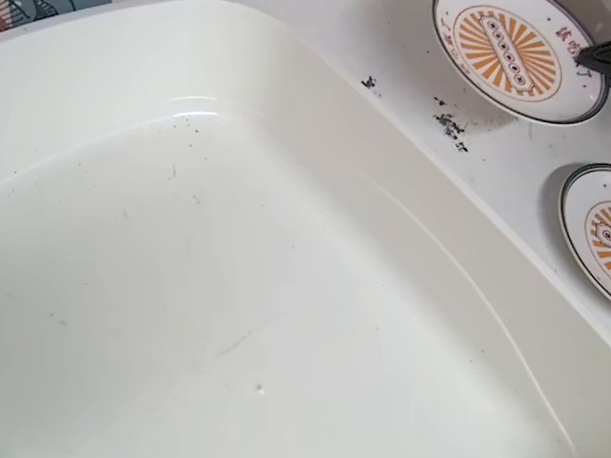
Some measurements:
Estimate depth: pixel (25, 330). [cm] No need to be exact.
approx. 35 centimeters

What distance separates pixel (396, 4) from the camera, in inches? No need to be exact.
approx. 27 inches

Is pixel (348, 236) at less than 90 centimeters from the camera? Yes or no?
yes

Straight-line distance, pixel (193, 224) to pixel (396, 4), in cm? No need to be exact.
approx. 39 centimeters

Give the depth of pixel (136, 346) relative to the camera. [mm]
approx. 362 millimeters

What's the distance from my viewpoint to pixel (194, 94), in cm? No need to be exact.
approx. 47 centimeters

